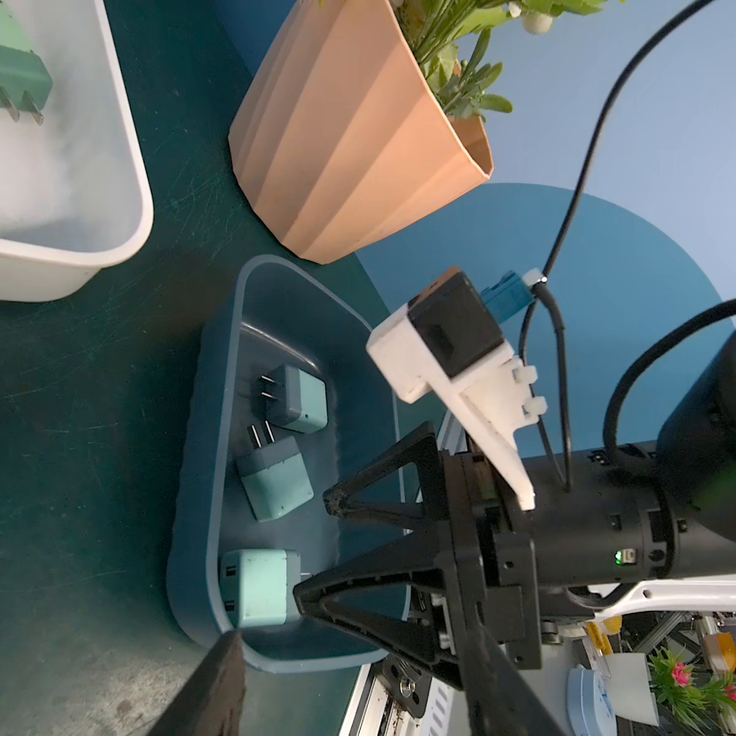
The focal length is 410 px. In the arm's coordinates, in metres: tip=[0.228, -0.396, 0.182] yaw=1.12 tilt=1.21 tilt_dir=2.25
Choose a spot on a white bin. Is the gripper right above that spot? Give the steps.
White bin: at (57, 177)
Where the gripper would land: (82, 635)
Error right in the image ≈ -0.084 m
Error up in the image ≈ 0.216 m
Image right, in the arm's axes = (cos(yaw), sin(yaw)) = (cos(1.12), sin(1.12)) = (0.436, 0.900)
Image up, in the arm's axes = (-sin(yaw), cos(yaw)) = (-0.900, 0.436)
Move = error right × image right + error up × image up = -0.084 × (0.436, 0.900) + 0.216 × (-0.900, 0.436) = (-0.231, 0.019) m
New position = tip + move = (0.228, -0.396) + (-0.231, 0.019) = (-0.003, -0.377) m
Length of the move = √((-0.231)² + 0.019²) = 0.232 m
Lined up (within 0.02 m)? 0.232 ≥ 0.02, so no
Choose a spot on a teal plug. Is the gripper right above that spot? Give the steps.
Teal plug: at (295, 394)
Where the gripper would land: (82, 635)
Error right in the image ≈ 0.093 m
Error up in the image ≈ 0.150 m
Image right, in the arm's axes = (cos(yaw), sin(yaw)) = (cos(1.12), sin(1.12)) = (0.436, 0.900)
Image up, in the arm's axes = (-sin(yaw), cos(yaw)) = (-0.900, 0.436)
Move = error right × image right + error up × image up = 0.093 × (0.436, 0.900) + 0.150 × (-0.900, 0.436) = (-0.094, 0.149) m
New position = tip + move = (0.228, -0.396) + (-0.094, 0.149) = (0.134, -0.247) m
Length of the move = √((-0.094)² + 0.149²) = 0.176 m
Lined up (within 0.02 m)? 0.176 ≥ 0.02, so no
